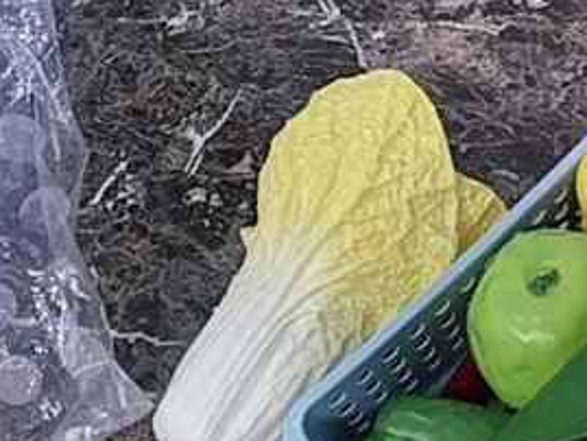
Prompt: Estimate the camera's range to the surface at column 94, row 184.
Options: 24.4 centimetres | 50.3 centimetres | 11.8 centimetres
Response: 50.3 centimetres

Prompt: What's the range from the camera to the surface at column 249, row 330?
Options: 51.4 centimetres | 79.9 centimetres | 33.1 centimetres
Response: 33.1 centimetres

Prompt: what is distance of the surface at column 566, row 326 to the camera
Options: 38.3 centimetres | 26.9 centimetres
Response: 26.9 centimetres

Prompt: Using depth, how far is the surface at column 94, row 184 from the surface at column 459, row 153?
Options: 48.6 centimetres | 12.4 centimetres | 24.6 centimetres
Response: 24.6 centimetres

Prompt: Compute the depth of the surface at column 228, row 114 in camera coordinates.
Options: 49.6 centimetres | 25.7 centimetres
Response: 49.6 centimetres

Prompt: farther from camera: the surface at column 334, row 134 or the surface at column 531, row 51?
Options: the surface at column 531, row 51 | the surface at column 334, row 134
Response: the surface at column 531, row 51

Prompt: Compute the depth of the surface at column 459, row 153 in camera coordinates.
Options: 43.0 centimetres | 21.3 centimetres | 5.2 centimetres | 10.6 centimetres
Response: 43.0 centimetres

